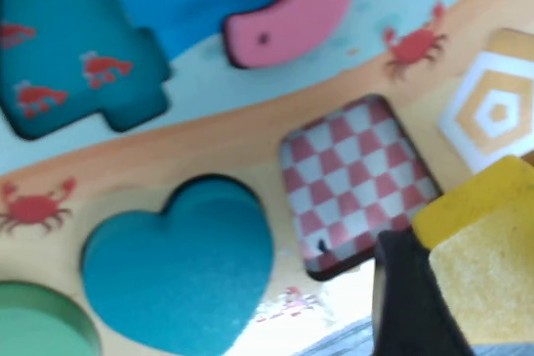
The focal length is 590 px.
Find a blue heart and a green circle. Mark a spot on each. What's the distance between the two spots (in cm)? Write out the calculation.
Blue heart: at (175, 278), depth ≈ 11.3 cm
Green circle: at (11, 319), depth ≈ 10.7 cm
Gap in the image plane ≈ 2.9 cm
Depth gap = 11.3 − 10.7 = 0.6 cm
Total distance = √(gap in the image plane² + depth gap²) = √(2.9² + 0.6²) = 3.0 cm
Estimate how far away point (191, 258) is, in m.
0.112
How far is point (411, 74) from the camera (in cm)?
11.9
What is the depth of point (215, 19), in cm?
10.7
